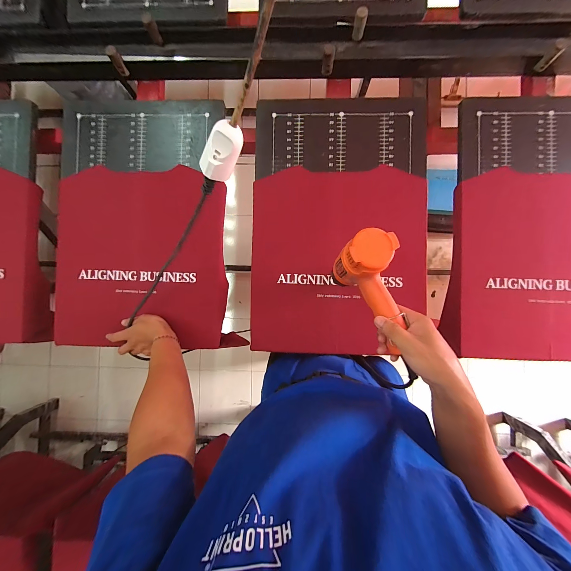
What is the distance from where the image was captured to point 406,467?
25.5cm

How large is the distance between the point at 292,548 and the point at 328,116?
726 mm

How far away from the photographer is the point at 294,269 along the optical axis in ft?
1.873

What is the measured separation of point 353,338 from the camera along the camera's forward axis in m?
0.543

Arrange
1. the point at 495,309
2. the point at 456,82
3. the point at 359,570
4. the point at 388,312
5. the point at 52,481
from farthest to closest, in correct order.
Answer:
the point at 456,82 > the point at 52,481 > the point at 495,309 > the point at 388,312 > the point at 359,570

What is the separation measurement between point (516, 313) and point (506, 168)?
0.337 m

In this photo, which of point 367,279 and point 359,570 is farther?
point 367,279

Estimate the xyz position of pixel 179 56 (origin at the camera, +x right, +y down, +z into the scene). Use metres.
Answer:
(-0.260, -0.563, 0.593)

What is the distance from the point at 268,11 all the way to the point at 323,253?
41.6cm

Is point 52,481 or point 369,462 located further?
point 52,481

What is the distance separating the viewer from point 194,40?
1.961 feet

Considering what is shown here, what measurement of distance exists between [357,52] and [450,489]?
2.687 ft

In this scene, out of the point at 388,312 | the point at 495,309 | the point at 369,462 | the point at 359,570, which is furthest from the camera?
the point at 495,309

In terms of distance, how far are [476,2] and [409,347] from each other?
0.853 metres

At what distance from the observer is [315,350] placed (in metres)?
0.573

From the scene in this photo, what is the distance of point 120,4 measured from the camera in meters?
0.628

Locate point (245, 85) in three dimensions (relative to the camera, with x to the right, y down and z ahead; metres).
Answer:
(-0.040, -0.200, 0.241)

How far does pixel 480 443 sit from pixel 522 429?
1534 mm

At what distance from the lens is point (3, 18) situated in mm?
623

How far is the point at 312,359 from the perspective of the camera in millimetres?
557

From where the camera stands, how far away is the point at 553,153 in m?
0.557

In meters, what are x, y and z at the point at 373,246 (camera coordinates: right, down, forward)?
(0.122, -0.055, 0.336)

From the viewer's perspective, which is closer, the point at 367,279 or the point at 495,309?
the point at 367,279
